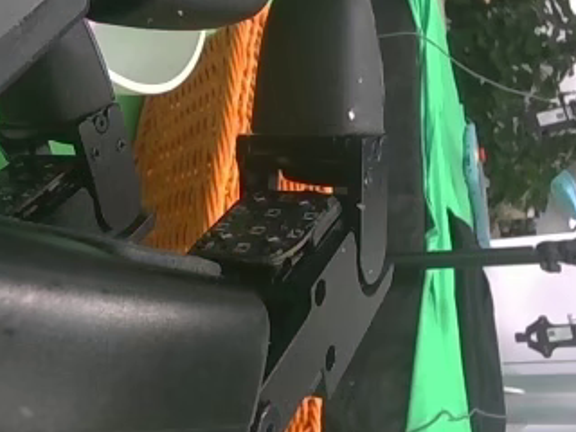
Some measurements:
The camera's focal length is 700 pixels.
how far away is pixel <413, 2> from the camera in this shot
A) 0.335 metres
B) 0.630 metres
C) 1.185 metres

C

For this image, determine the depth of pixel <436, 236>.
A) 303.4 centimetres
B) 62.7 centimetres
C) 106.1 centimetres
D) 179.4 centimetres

C

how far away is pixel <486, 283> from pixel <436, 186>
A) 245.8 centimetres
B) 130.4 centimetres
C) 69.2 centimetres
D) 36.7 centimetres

D

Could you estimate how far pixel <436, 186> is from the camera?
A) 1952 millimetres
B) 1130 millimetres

B

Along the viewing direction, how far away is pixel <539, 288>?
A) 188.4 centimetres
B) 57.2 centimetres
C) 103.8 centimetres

A

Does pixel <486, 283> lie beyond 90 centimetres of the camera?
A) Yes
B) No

A

